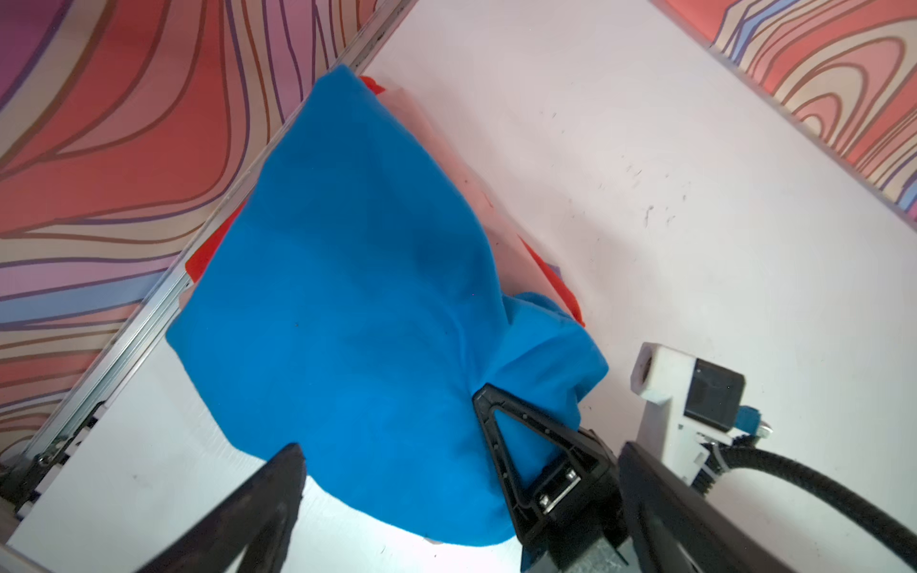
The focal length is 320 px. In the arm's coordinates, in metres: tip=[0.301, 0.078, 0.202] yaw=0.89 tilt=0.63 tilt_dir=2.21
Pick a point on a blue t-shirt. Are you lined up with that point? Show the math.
Blue t-shirt: at (357, 297)
Going straight down, the gripper lands at: (428, 401)
Gap right in the picture ≈ -0.039 m
Gap up in the picture ≈ 0.053 m
Picture right, in the arm's axes = (cos(yaw), sin(yaw)) = (cos(0.89), sin(0.89)) = (0.629, 0.777)
Picture up, in the arm's axes = (-sin(yaw), cos(yaw)) = (-0.777, 0.629)
Move = gap right × picture right + gap up × picture up = -0.039 × (0.629, 0.777) + 0.053 × (-0.777, 0.629) = (-0.066, 0.003) m
Target = tip + move = (0.301, 0.078) + (-0.066, 0.003) = (0.235, 0.081) m
Length of the move = √((-0.066)² + 0.003²) = 0.066 m
Lined up (within 0.02 m)? 0.066 ≥ 0.02, so no
